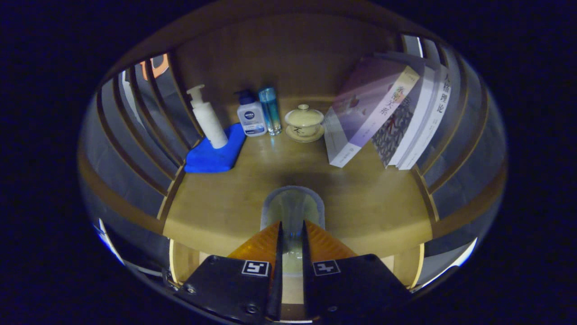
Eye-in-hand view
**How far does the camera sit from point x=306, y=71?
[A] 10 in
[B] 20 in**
[A]

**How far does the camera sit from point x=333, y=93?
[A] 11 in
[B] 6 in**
[A]

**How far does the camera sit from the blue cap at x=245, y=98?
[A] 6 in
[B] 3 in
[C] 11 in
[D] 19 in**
[C]

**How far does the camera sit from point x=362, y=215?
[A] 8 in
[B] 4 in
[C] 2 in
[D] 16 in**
[A]

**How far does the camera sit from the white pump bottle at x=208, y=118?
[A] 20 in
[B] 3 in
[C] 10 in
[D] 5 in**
[C]

